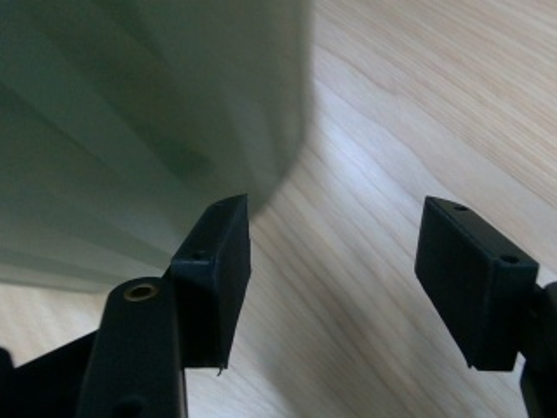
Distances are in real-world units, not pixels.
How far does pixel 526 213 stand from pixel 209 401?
12.3 centimetres

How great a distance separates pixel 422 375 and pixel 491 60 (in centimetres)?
12.8

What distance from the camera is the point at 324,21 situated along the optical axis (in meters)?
0.175

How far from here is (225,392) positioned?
121 mm

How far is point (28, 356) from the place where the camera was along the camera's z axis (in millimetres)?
135

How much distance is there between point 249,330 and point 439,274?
0.067m

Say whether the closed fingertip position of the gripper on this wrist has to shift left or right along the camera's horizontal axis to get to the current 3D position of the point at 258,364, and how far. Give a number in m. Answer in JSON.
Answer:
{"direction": "left", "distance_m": 0.021}

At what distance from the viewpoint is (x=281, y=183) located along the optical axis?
14.6 centimetres

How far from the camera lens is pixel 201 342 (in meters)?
0.074

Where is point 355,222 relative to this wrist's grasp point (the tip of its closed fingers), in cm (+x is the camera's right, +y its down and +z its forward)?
(1.4, -0.2, 2.3)

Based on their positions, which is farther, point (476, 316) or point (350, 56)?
point (350, 56)

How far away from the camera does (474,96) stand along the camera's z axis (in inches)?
5.79

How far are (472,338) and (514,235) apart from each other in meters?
0.069

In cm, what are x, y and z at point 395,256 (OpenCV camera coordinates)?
(4.0, 1.6, 12.8)

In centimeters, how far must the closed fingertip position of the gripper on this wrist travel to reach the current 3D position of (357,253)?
2.5

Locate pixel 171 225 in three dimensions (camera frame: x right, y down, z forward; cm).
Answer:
(-3.0, 0.5, 10.8)

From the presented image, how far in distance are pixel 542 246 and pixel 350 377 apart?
0.252ft

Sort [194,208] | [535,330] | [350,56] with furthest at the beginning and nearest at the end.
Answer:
1. [350,56]
2. [194,208]
3. [535,330]

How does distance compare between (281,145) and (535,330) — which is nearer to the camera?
(535,330)

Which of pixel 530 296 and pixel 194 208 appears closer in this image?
pixel 530 296

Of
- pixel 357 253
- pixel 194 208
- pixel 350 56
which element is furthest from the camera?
pixel 350 56

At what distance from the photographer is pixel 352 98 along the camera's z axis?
0.156m

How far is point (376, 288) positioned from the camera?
0.411ft

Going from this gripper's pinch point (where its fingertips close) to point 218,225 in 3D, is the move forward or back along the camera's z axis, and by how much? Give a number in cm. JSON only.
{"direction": "back", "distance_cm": 2.7}

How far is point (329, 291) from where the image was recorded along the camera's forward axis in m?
0.127

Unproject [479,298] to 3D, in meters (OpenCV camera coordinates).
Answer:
(0.038, 0.017, 0.070)

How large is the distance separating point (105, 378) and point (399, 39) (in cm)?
16.8
